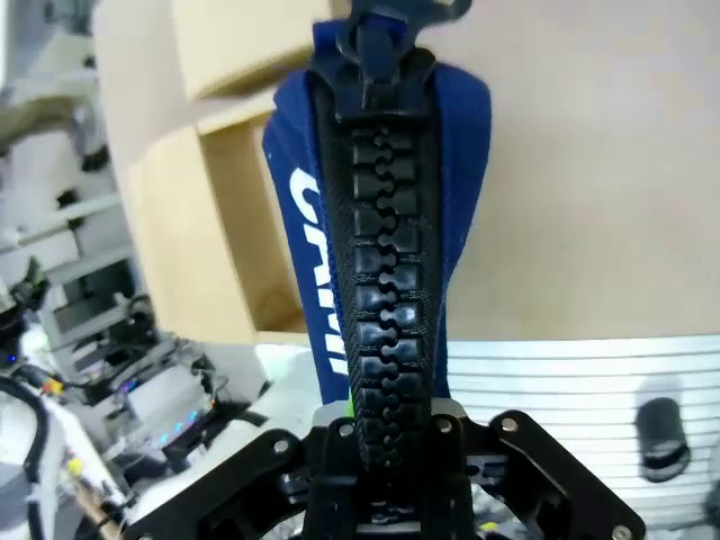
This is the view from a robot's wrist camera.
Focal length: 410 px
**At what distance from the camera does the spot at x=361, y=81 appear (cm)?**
Its depth is about 7.2 centimeters.

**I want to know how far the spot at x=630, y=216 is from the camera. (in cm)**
30.3 centimeters from the camera.

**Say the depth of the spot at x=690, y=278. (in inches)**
11.4 inches from the camera.

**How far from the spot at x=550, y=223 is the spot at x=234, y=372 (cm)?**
Best guess: 192.3 centimeters.

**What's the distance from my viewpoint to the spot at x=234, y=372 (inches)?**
About 78.8 inches from the camera.

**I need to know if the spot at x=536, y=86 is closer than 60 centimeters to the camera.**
yes

